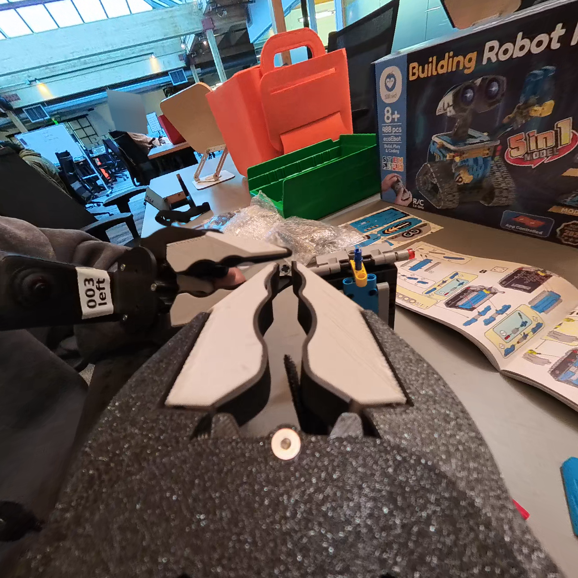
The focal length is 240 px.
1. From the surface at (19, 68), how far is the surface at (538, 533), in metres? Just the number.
7.500
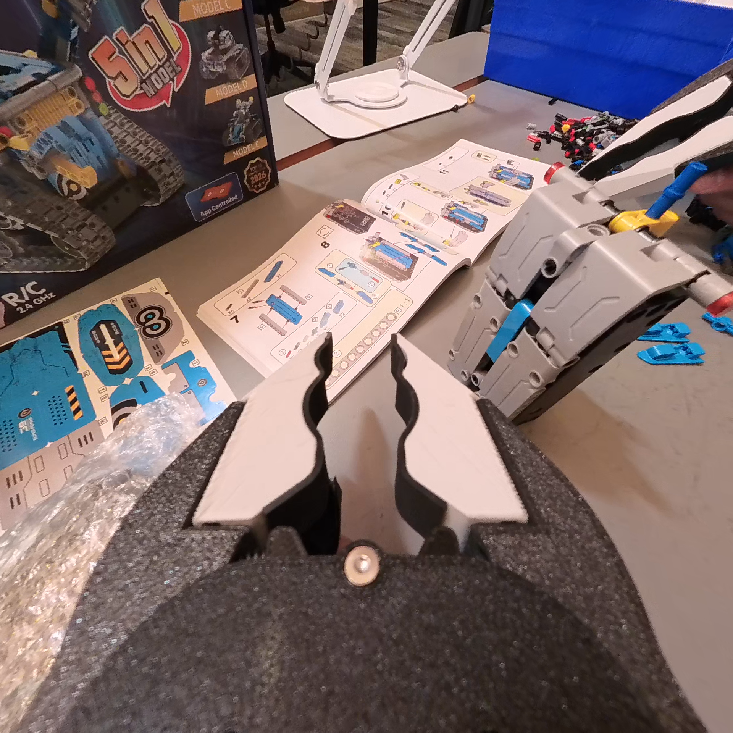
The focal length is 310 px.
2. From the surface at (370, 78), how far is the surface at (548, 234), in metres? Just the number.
0.539
